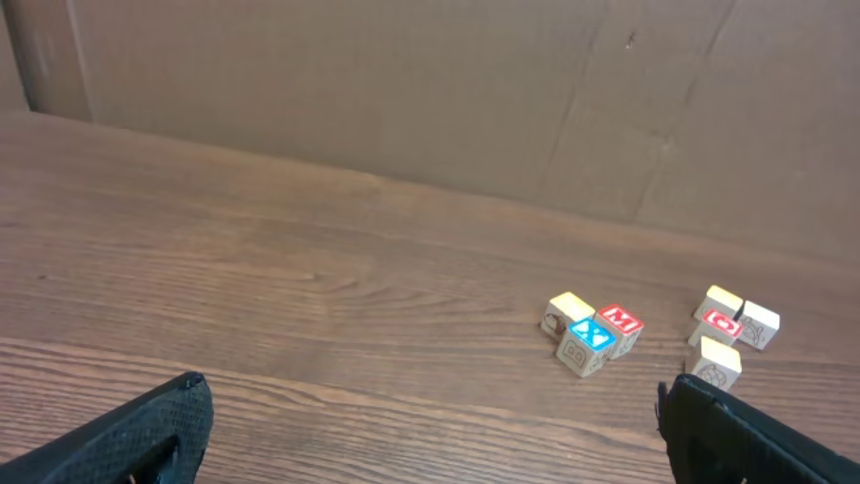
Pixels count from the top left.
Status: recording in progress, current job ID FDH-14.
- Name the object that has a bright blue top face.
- A small letter block
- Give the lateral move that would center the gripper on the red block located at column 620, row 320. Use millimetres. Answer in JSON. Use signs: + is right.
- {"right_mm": 159}
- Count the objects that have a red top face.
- There are two objects with a red top face.
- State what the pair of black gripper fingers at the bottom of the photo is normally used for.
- They are used for grasping and holding objects.
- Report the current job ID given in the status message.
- FDH-14
